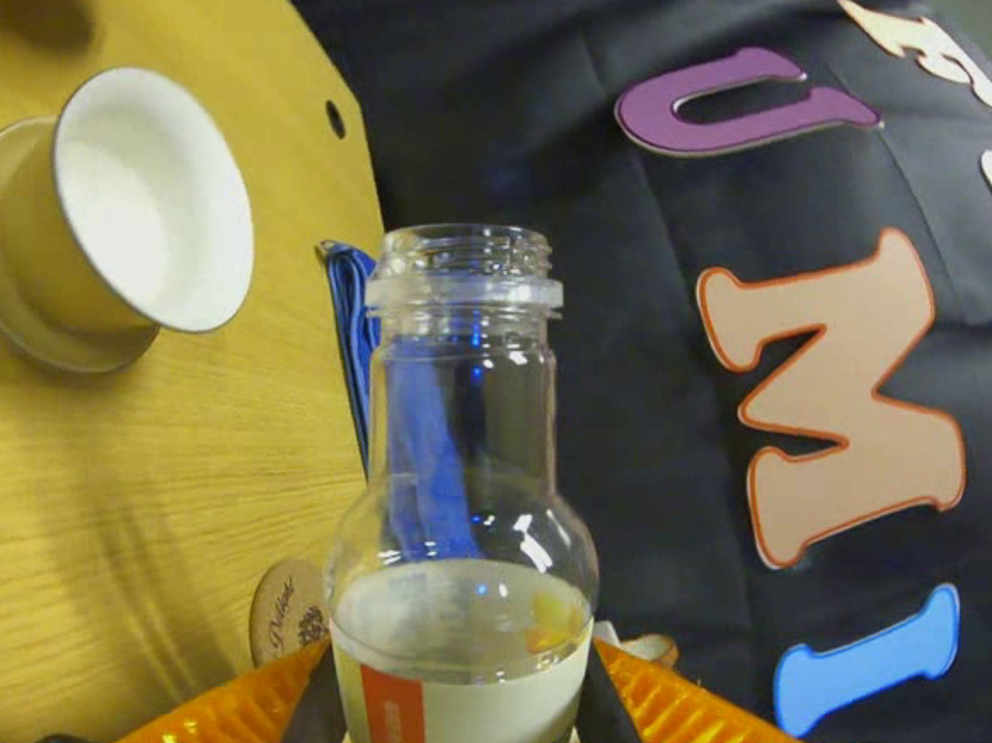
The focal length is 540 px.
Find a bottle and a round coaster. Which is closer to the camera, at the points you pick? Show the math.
Bottle: at (466, 564), depth: about 9.5 cm
Round coaster: at (292, 599), depth: about 27.4 cm
Compare the depths: 9.5 < 27.4
Closer: bottle
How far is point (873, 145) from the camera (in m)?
0.496
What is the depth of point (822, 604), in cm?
49.4
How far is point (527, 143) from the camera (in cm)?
59.7
